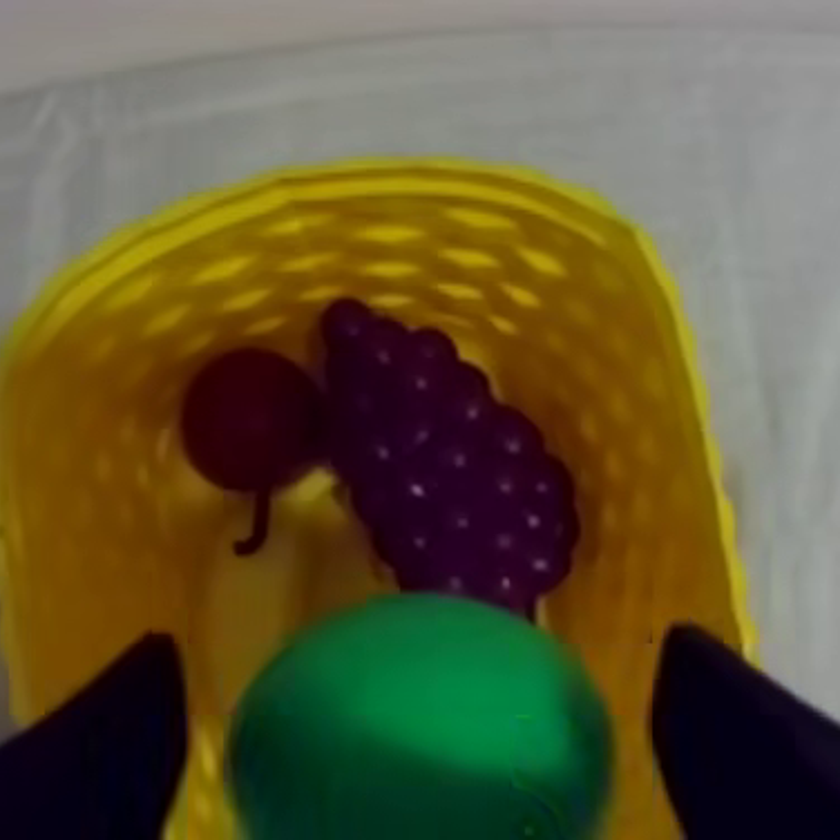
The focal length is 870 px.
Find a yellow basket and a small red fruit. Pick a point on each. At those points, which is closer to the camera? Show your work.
Yellow basket: pixel (682, 447), depth ≈ 22.8 cm
Small red fruit: pixel (244, 421), depth ≈ 30.4 cm
Depths: 22.8 < 30.4
Closer: yellow basket
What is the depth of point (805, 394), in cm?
33.9
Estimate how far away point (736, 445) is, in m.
0.332
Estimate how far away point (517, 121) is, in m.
0.357
